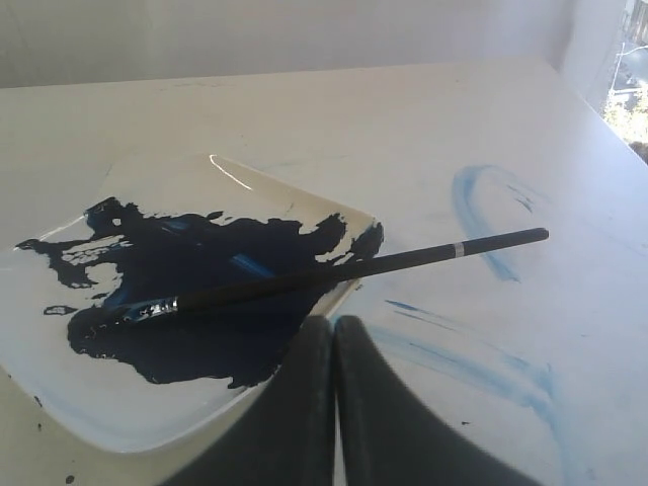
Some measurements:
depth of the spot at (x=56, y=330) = 33.8 cm.
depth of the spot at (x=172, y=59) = 77.7 cm.
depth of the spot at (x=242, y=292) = 34.3 cm.
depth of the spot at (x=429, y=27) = 72.5 cm.
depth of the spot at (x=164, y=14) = 73.7 cm.
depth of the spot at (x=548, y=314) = 32.3 cm.
